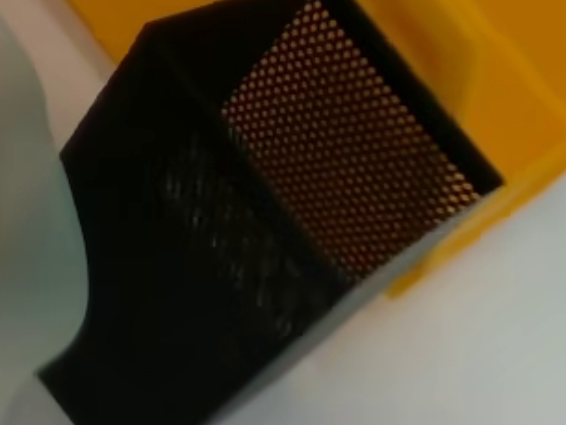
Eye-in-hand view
Compared with the spot at 51,101, is the spot at 527,344 farther from the camera? Answer in JSON.
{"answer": true}
I'd like the distance from the camera to the spot at 173,141. In inches, please. Answer in JSON.
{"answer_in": 10.1}
The spot at 281,110 and the spot at 279,351: which is further from the camera? Answer in JSON.
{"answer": "spot at 281,110"}
